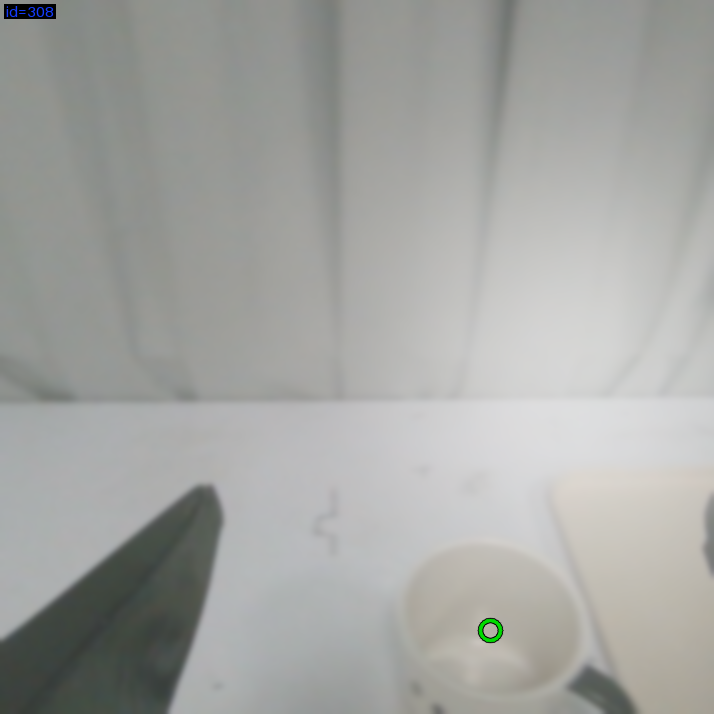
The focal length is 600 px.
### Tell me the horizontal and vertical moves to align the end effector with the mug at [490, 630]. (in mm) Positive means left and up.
(-52, -264)

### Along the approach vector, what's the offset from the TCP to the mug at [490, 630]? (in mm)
164

